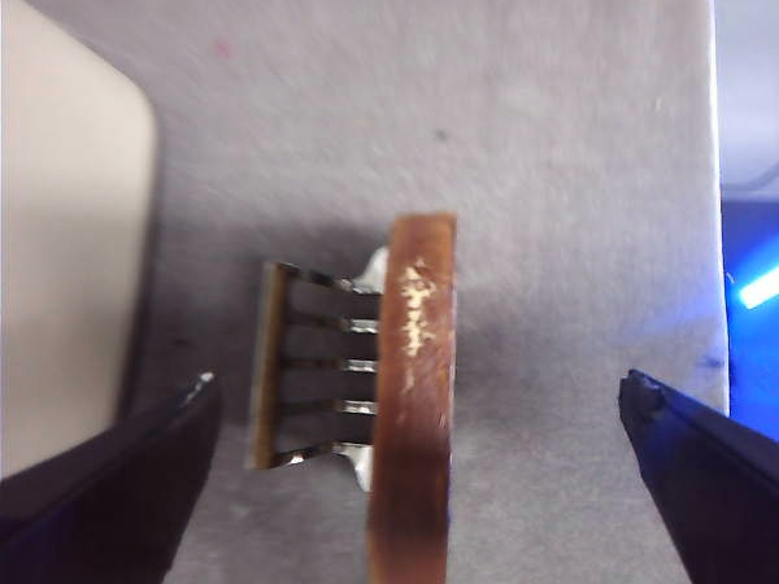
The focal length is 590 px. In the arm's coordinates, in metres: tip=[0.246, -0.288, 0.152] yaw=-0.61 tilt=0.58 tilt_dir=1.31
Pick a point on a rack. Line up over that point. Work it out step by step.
Rack: pixel (307, 365)
Spot straight below the gripper: (495, 385)
Offset right in the image ≈ -0.092 m
Offset up in the image ≈ 0.010 m
Image right, in the arm's axes = (cos(yaw), sin(yaw)) = (cos(-0.61), sin(-0.61)) = (0.820, -0.573)
Image up, in the arm's axes = (-sin(yaw), cos(yaw)) = (0.573, 0.820)
Move = offset right * image right + offset up * image up = -0.092 * (0.820, -0.573) + 0.010 * (0.573, 0.820) = (-0.070, 0.061) m
Target = tip + move = (0.246, -0.288) + (-0.070, 0.061) = (0.176, -0.227) m
Length of the move = sqrt((-0.070)^2 + 0.061^2) = 0.093 m
Lined up before moving (within 0.02 m)? 0.093 >= 0.02, so no
